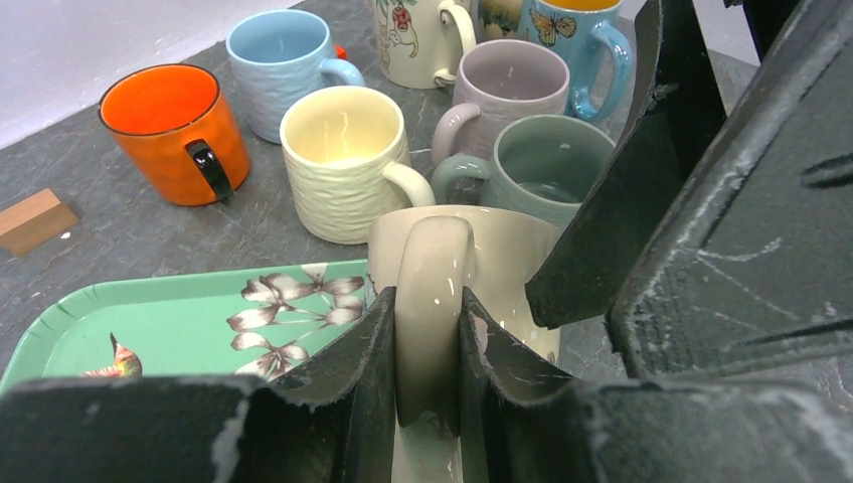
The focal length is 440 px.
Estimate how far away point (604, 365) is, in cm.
30.0
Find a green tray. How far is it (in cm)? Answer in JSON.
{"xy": [243, 321], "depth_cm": 31.0}
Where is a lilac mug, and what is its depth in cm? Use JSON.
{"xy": [510, 88], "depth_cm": 41.3}
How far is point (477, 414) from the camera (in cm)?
8.6
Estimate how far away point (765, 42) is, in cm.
13.2
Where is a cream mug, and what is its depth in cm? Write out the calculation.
Location: (356, 181)
Endpoints: (290, 185), (407, 140)
Span in pixels = sqrt((407 - 290)^2 + (185 - 140)^2) = 125 px
True span: about 9.2 cm
Distance from the camera = focal length * true span / span in pixels = 440 * 9.2 / 125 = 32.4 cm
